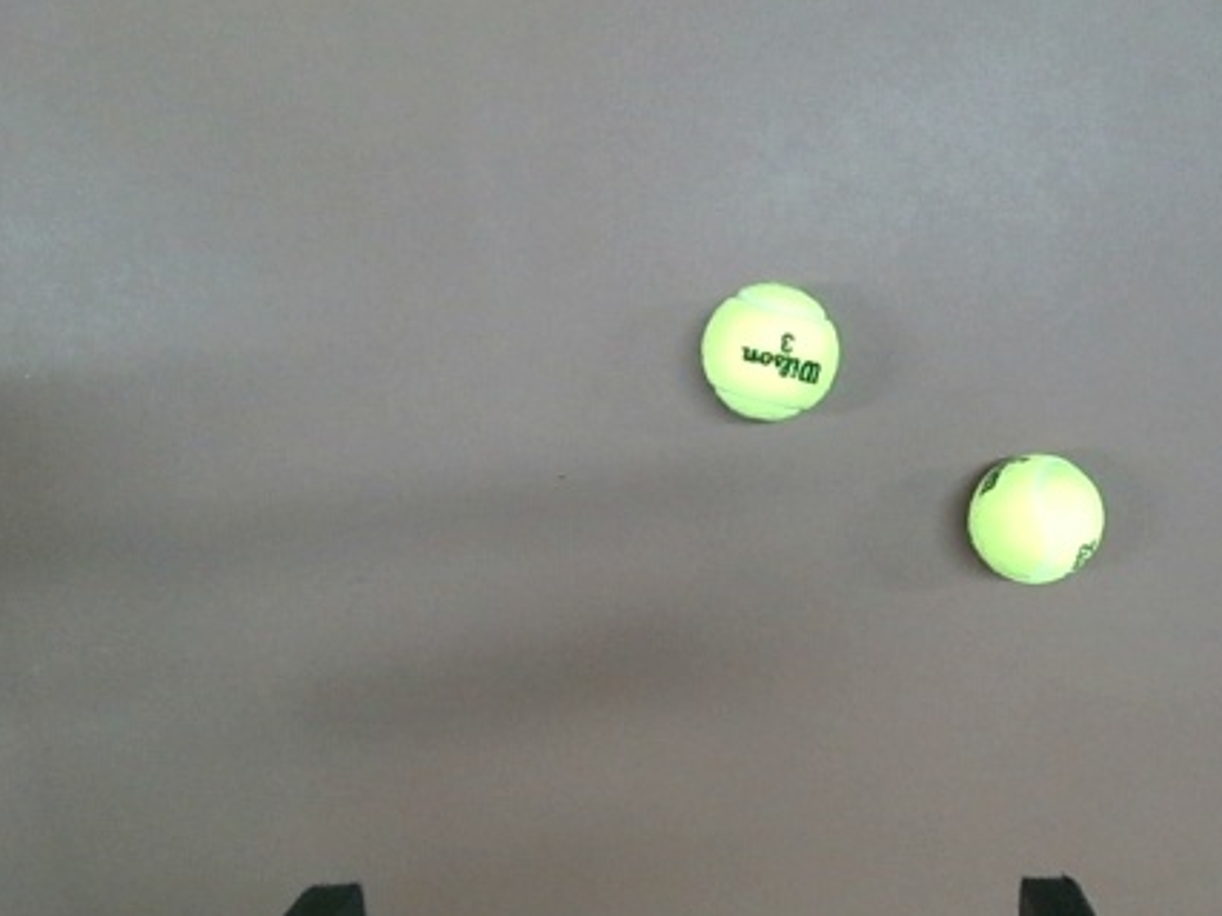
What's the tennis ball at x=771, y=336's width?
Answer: 6.6 cm
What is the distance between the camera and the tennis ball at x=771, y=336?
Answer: 53.7 cm
